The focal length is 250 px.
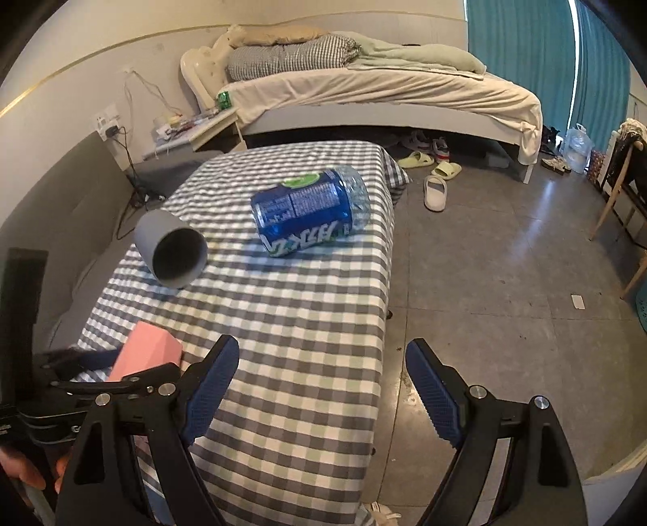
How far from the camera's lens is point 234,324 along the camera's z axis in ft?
0.714

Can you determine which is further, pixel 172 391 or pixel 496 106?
pixel 496 106

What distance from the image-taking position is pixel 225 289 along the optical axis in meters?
0.246

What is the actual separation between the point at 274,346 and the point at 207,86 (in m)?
1.718

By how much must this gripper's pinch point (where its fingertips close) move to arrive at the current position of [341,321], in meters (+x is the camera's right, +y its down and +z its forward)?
(0.014, 0.005, 0.077)

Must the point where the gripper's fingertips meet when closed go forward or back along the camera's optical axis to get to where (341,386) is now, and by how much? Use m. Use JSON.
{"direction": "forward", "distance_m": 0.041}

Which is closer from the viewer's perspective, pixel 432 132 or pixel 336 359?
pixel 336 359

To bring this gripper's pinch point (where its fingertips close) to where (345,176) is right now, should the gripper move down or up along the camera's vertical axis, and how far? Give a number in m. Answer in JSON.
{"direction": "up", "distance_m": 0.128}

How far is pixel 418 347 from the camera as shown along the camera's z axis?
3.84 inches

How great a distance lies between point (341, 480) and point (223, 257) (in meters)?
0.255

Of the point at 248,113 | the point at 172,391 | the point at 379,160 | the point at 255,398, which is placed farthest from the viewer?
the point at 248,113

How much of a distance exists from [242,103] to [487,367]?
176.1 centimetres

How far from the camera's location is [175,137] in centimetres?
95.1

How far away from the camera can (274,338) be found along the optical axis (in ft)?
0.668

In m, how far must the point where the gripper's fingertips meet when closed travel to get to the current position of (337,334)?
0.072

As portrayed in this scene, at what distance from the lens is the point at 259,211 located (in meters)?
0.219

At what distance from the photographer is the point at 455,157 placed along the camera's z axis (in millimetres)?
1384

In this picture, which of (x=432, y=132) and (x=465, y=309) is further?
(x=432, y=132)

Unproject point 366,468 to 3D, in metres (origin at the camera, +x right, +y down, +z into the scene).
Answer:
(0.029, 0.135, 0.130)

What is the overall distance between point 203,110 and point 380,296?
1.704 metres

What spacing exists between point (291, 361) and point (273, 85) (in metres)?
1.505

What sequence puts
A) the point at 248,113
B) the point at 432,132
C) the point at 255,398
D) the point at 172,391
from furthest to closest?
1. the point at 432,132
2. the point at 248,113
3. the point at 255,398
4. the point at 172,391

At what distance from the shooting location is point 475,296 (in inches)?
29.66

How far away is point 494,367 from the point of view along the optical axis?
589 mm

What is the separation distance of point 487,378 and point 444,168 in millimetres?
1123

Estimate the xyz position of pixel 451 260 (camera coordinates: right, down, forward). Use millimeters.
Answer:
(490, -42, 867)

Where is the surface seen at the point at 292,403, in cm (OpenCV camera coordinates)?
(-2.3, 9.8, 16.6)
